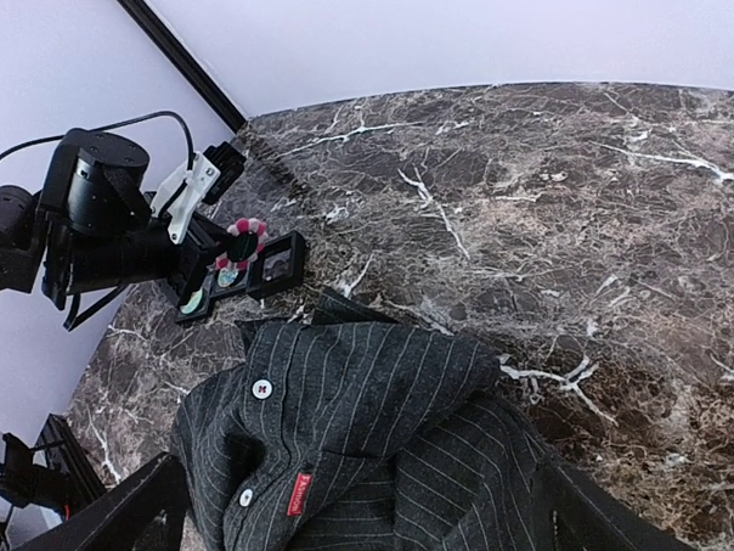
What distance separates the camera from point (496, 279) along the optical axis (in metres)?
0.35

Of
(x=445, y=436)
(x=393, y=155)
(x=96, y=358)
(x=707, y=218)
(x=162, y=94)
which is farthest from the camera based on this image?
(x=162, y=94)

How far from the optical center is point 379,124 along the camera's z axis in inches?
22.34

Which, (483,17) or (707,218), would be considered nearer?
(707,218)

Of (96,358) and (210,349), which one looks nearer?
(210,349)

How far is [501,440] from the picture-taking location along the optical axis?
0.746ft

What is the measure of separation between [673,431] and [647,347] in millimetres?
66

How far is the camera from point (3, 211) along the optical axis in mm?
225

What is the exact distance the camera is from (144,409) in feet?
1.57

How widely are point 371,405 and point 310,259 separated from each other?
0.31 metres

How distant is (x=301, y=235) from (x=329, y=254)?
0.06 metres

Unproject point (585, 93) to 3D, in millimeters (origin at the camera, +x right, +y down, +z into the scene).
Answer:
(261, -216, 417)

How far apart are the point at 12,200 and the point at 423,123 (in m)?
0.47

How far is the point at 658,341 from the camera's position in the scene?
0.26 meters

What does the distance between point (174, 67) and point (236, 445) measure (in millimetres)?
771

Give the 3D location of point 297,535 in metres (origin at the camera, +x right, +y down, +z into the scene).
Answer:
(-0.043, 0.163, 0.223)

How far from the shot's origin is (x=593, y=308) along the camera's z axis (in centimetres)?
29.4

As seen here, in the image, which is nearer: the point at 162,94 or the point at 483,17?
the point at 483,17

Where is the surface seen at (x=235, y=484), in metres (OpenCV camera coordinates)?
(-0.082, 0.131, 0.228)

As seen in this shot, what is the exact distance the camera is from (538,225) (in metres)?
0.36

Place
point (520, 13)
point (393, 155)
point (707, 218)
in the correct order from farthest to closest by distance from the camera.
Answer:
1. point (393, 155)
2. point (520, 13)
3. point (707, 218)

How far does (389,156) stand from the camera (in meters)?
0.51

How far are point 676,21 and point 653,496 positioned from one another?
0.45 metres
